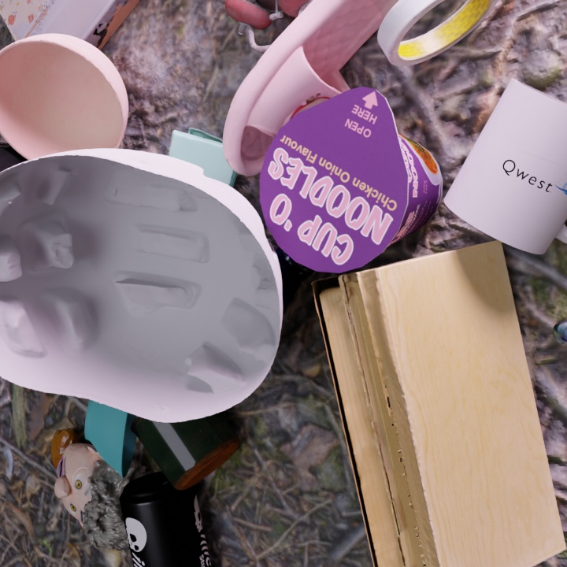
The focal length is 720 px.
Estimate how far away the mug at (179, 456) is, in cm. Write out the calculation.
Edges: (138, 439), (239, 439)
Actual size ≈ 10.5 cm
Size in the image = 239 - 138 = 101 px
Depth = focal length × actual size / size in the image = 720 × 10.5 / 101 = 74.9 cm
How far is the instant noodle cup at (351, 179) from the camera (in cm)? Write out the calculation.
Edges: (277, 246), (420, 145)
Actual size ≈ 13.8 cm
Size in the image = √((420 - 277)² + (246 - 145)²) = 175 px
Depth = focal length × actual size / size in the image = 720 × 13.8 / 175 = 56.8 cm
